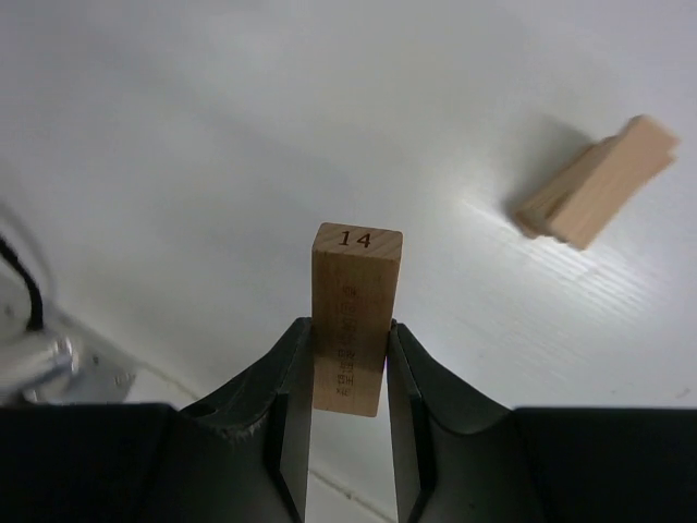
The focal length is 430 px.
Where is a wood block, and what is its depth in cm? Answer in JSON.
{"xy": [356, 260], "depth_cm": 11.5}
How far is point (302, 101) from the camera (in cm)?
33.4
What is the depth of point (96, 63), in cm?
35.3
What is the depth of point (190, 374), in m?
0.390
